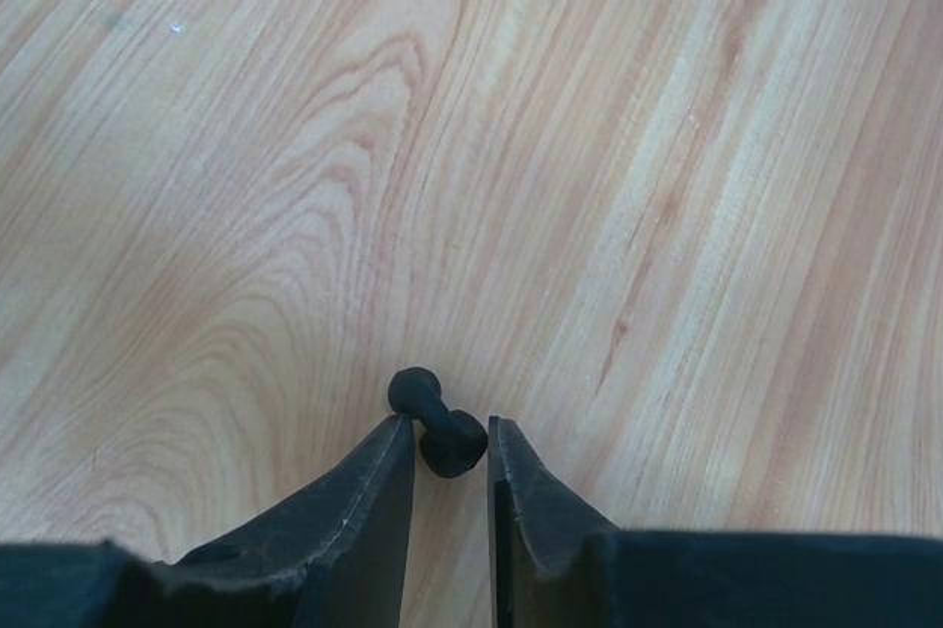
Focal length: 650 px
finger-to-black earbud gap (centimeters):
0.4
